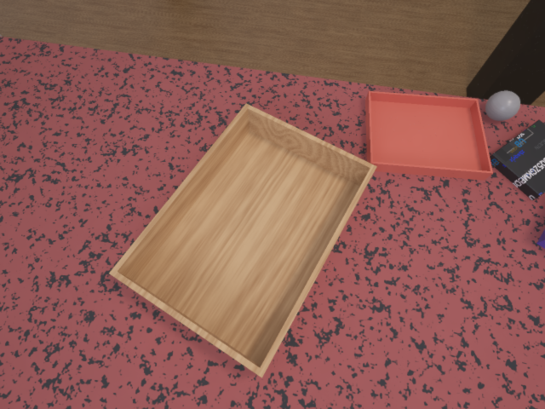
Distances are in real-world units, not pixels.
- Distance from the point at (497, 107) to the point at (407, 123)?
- 116 millimeters
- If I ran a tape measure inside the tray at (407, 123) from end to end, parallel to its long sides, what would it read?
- 147 millimeters
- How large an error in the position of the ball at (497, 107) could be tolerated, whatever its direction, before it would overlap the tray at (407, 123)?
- 11 millimeters
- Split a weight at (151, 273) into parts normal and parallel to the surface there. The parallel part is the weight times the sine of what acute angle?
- 0°
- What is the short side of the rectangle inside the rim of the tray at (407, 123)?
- 114 millimeters
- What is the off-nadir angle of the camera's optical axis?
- 24°
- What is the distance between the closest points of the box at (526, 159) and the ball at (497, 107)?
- 23 millimeters
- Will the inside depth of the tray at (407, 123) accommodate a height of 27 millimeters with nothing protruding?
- No
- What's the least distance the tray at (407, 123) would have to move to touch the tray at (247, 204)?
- 23 millimeters
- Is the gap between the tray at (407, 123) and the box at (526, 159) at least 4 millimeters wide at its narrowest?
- Yes
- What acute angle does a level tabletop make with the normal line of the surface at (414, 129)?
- 90°
